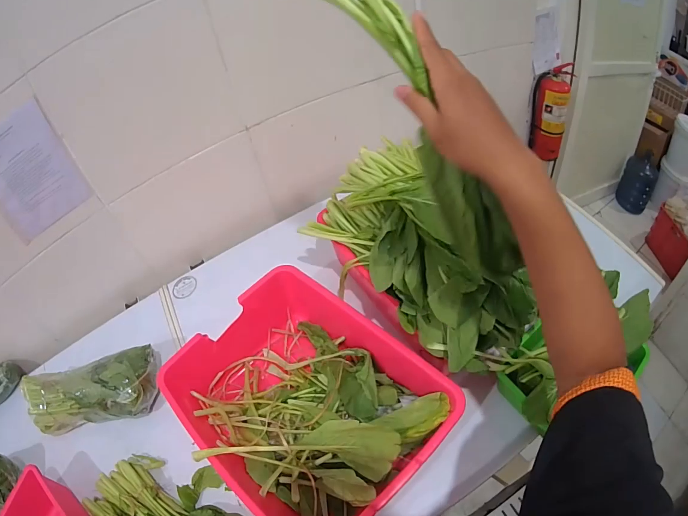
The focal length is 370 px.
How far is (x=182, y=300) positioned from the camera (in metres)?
0.908

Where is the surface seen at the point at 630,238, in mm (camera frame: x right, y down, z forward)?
(2034, -186, 2046)

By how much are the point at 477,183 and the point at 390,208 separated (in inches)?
13.77

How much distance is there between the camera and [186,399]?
0.627 meters

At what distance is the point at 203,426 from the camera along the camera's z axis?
588mm

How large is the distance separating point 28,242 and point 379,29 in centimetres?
91.0

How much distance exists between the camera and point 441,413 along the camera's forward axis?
54.6cm

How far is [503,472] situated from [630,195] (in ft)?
8.368

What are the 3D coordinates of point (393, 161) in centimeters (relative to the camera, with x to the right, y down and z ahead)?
(9.8, -19.1, 70.9)

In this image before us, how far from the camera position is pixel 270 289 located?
71.1 cm

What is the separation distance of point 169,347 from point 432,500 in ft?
2.227

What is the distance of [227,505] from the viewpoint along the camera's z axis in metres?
0.562

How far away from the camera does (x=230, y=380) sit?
0.721m

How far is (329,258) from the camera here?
0.926 m

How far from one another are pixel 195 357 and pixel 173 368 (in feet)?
0.163

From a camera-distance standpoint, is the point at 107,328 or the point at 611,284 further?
the point at 107,328

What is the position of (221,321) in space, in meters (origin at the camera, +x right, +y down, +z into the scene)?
(-0.294, 0.149, 0.848)

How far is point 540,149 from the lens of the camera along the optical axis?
1.509 m

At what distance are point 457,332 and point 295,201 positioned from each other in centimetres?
69.0
